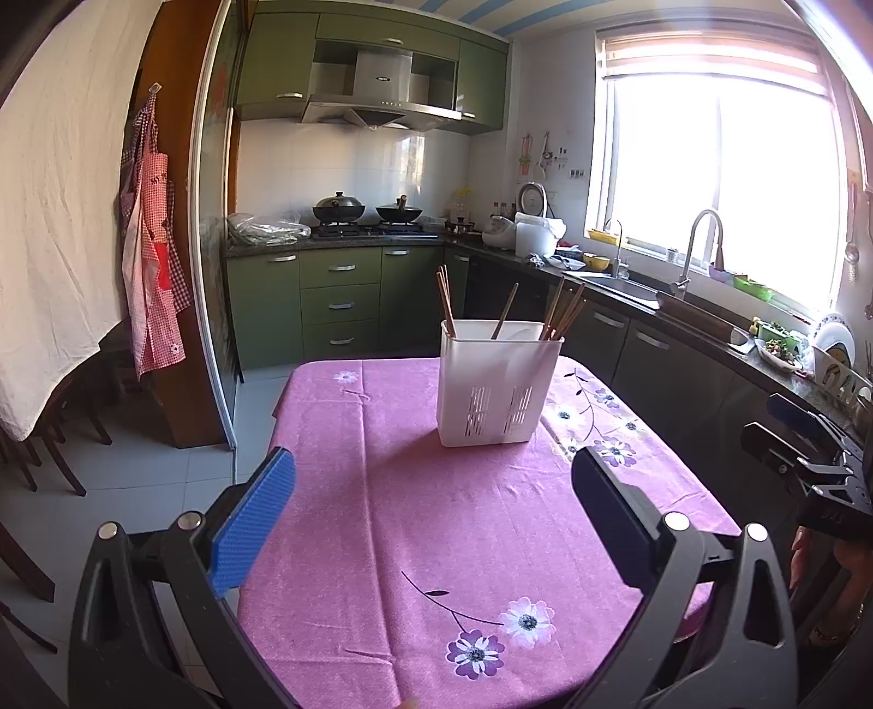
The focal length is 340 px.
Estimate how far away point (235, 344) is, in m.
1.744
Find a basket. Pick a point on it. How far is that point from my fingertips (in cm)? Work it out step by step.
Where the fingertips would meet: at (431, 445), depth ≈ 13.1 cm
Basket: at (492, 392), depth ≈ 40.2 cm
Forward = object depth − fingertip depth = 40.2 − 13.1 = 27.1 cm
Right of the fingertips ≈ 7.3 cm
Down from the fingertips ≈ 0.7 cm
Total distance = √(forward² + right² + down²) = √(27.1² + 7.3² + 0.7²) = 28.1 cm
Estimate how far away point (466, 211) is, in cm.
240.1
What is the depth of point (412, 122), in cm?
187.0
